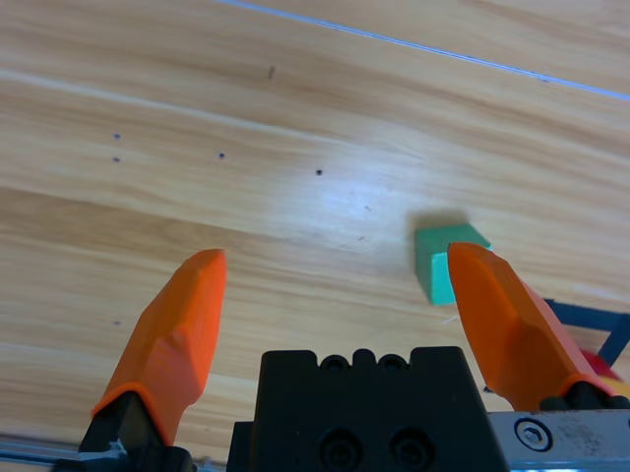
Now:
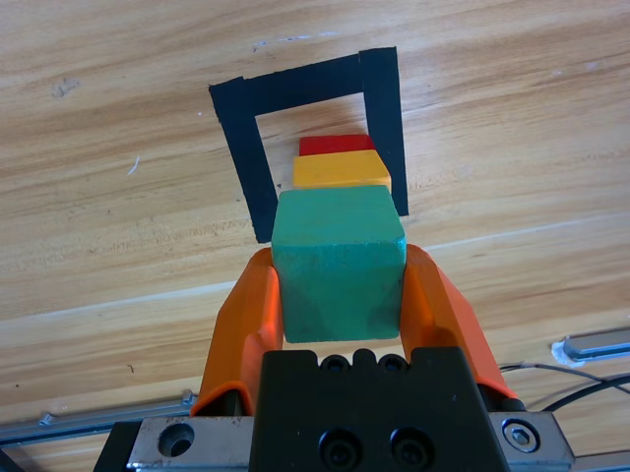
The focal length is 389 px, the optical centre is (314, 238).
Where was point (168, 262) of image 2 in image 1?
hidden
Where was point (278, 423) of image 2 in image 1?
on the gripper
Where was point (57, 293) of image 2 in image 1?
hidden
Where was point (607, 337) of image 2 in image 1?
out of view
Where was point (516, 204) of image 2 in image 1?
out of view
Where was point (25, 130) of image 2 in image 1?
[399, 274]
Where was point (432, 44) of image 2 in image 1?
out of view
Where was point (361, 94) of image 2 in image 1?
[608, 333]
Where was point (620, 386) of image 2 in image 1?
out of view
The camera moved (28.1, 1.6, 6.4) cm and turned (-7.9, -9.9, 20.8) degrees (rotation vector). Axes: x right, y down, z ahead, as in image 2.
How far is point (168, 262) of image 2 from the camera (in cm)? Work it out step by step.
Same point in image 1: hidden, so can't triangulate
Depth ≈ 26.9 cm
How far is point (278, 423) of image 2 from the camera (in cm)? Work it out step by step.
Same point in image 1: it moves with the camera, so can't triangulate
Depth ≈ 6.9 cm
